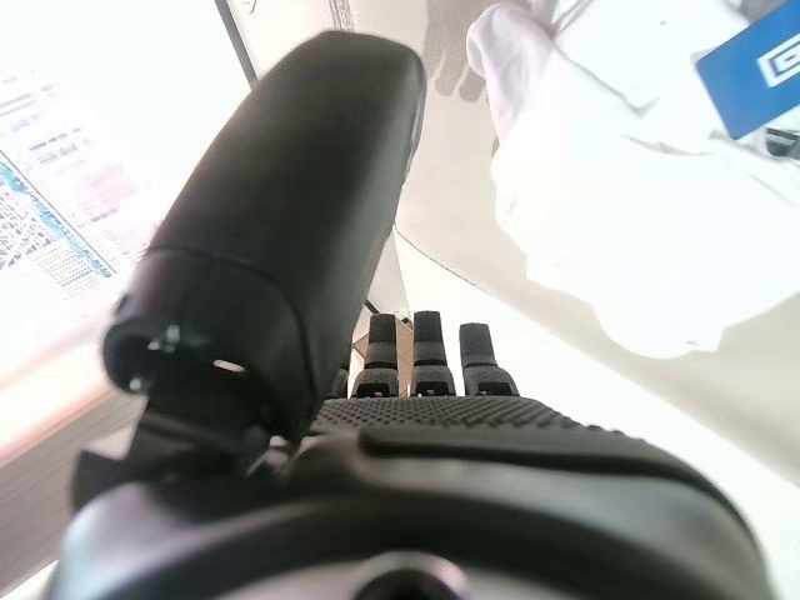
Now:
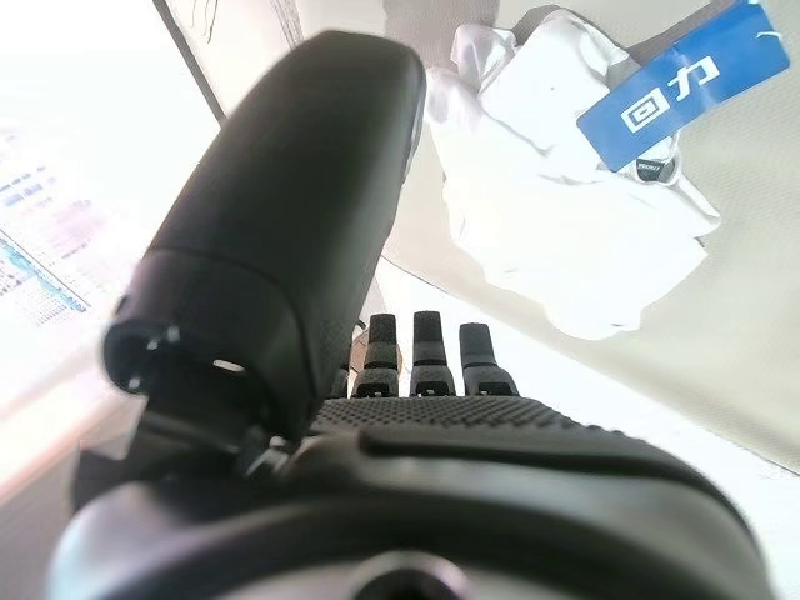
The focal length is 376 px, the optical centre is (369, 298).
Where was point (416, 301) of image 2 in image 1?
[445, 296]
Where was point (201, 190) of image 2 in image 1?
on the gripper
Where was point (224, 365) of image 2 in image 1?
on the gripper
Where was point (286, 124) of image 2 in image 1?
on the gripper
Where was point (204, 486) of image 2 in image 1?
on the gripper
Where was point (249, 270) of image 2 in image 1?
on the gripper
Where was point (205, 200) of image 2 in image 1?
on the gripper
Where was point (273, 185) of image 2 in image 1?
on the gripper
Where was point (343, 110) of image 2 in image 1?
on the gripper
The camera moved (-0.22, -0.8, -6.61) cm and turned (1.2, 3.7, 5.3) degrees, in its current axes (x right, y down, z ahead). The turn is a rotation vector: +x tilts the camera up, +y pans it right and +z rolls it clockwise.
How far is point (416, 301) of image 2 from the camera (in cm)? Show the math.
In image 1: (445, 296)
Lens distortion: small
Without the rotation = (445, 296) rotated by (-1.2, -3.7, -5.3) degrees = (420, 298)
Disparity in x = 420 − 416 = 4 px, too small to triangulate
Depth by eye ≈ 80.2 cm
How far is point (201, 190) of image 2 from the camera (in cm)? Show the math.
In image 1: it moves with the camera, so can't triangulate
Depth by eye ≈ 5.7 cm
